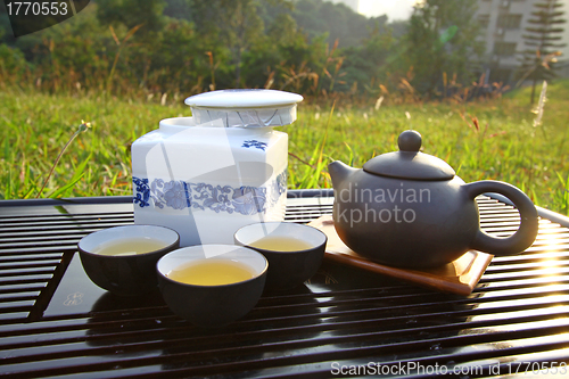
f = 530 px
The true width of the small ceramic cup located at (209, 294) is 0.057 metres.
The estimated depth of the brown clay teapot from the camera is 0.338 metres.
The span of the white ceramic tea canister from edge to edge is 0.098 metres.
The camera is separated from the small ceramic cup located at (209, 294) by 0.284 metres.
